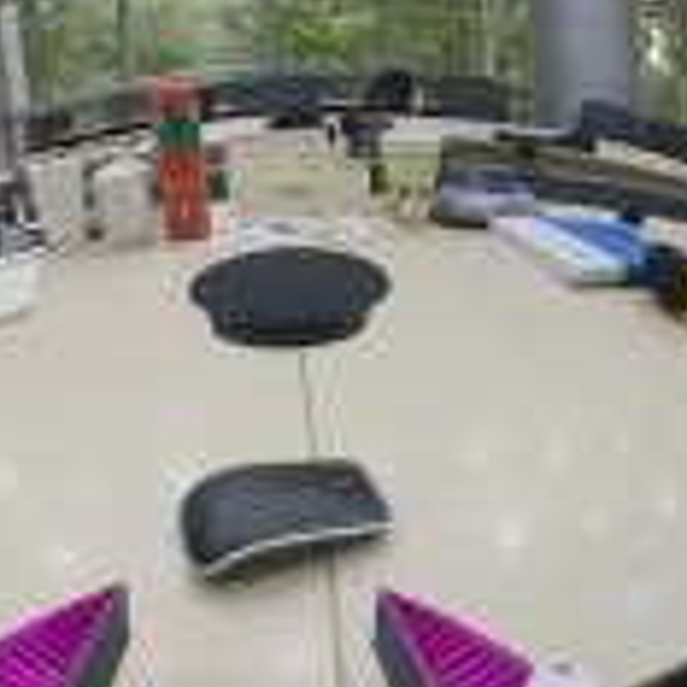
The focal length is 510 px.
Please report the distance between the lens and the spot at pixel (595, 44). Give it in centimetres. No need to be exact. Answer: roughly 329 centimetres
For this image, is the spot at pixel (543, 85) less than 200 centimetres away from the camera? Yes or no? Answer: no
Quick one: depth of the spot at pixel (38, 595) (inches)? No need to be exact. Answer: roughly 8 inches
